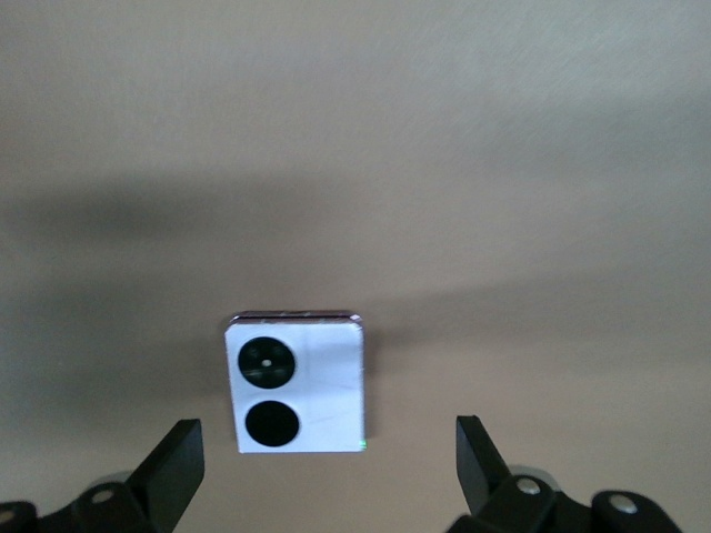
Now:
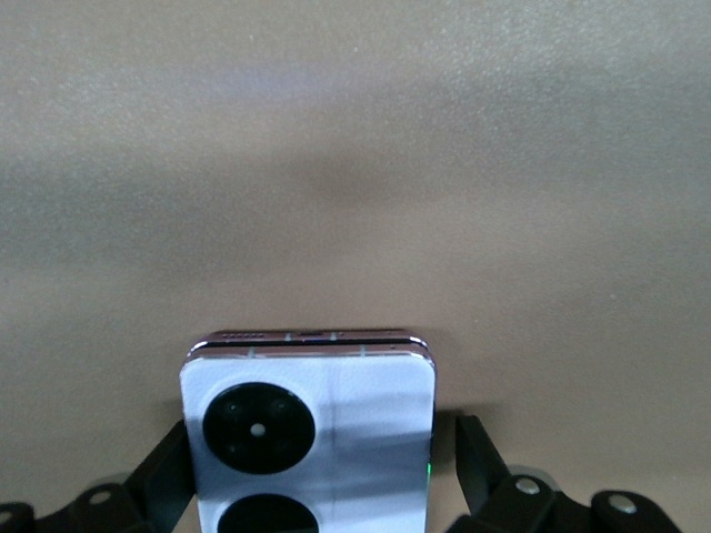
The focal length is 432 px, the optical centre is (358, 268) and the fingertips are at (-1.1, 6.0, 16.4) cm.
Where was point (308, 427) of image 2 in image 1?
[293, 362]
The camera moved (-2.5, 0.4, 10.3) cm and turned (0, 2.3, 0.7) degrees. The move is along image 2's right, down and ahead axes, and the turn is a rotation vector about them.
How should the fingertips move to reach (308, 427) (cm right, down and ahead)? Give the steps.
Match in image 1: (293, 362)
Lens distortion: small
Without the rotation = (293, 362) rotated by (0, -2.3, -0.7) degrees = (276, 364)
Parallax in y = 364 - 427 = -63 px
Pixels from centre = 364 - 268 = 96 px
Depth = (focal length × move down - pixels from centre × move ahead) / parallax = (432 × 0.4 - 96 × 10.3) / (-63) = (172.8 - 988.8) / (-63) = -816 / (-63) = 13.0 cm
Right of the camera = (x - centre x) × depth / focal length = (308 - 358) × 13.0 / 432 = -1.5 cm
Down from the camera = (y - centre y) × depth / focal length = (427 - 268) × 13.0 / 432 = 4.8 cm
From the fingertips = (right, down, depth) - fingertips = (-1.5, 4.8, 13.0) - (-1.1, 6.0, 16.4) = (-0.4, -1.2, -3.4) cm
Between the fingers? maybe
